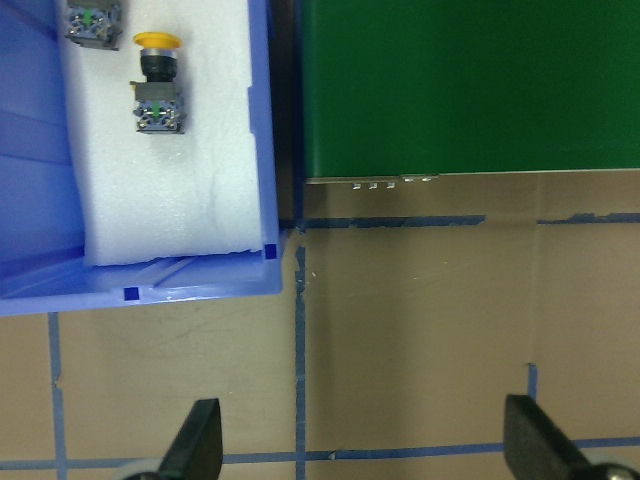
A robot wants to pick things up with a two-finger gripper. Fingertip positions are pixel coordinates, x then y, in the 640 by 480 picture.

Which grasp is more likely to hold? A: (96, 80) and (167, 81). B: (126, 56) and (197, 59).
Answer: B

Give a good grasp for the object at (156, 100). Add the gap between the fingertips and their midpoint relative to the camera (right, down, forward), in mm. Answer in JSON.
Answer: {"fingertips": [[124, 89], [195, 90]], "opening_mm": 61, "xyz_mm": [-144, -135, 411]}

